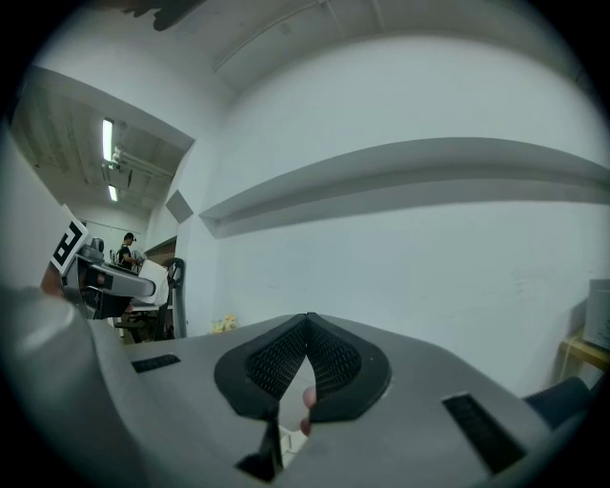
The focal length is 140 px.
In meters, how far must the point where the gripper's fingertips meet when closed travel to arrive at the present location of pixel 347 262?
0.42

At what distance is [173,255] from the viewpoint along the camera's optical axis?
4.863 feet

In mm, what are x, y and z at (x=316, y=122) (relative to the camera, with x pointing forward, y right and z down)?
(469, 41, -478)

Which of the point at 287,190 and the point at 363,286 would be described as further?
the point at 287,190

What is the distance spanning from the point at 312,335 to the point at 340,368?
33 mm

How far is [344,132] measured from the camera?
0.40 m

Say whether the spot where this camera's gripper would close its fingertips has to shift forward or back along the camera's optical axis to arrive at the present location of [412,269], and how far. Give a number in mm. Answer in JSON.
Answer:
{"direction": "forward", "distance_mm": 289}

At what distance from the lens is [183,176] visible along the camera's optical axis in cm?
74.8

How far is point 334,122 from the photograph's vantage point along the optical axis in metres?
0.43

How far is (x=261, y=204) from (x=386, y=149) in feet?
2.07

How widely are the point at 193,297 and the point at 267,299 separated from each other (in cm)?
56.7

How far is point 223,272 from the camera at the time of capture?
0.85 m

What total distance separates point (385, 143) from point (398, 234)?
28.9 cm

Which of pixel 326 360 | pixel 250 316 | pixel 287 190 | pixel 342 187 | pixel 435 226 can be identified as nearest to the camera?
pixel 326 360

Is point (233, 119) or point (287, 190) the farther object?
point (233, 119)

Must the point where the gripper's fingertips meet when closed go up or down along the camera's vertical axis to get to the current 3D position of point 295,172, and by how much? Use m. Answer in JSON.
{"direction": "up", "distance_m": 0.313}

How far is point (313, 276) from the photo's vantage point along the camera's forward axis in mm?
554

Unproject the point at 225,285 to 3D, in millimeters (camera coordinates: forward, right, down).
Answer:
(819, -509, 264)

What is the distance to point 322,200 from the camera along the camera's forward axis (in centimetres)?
58.8

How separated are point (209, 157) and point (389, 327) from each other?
149.4cm

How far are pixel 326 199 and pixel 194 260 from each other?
35.35 inches

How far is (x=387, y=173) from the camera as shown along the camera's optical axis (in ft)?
1.55

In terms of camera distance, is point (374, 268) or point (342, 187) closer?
point (374, 268)

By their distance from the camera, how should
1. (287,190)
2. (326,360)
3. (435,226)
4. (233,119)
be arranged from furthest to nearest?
(233,119)
(287,190)
(435,226)
(326,360)

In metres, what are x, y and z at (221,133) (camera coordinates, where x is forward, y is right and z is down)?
(0.991, -0.756, -0.979)

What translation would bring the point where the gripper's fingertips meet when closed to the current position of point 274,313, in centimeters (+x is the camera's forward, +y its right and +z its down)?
(50.4, -13.6, 26.3)

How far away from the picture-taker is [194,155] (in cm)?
80.6
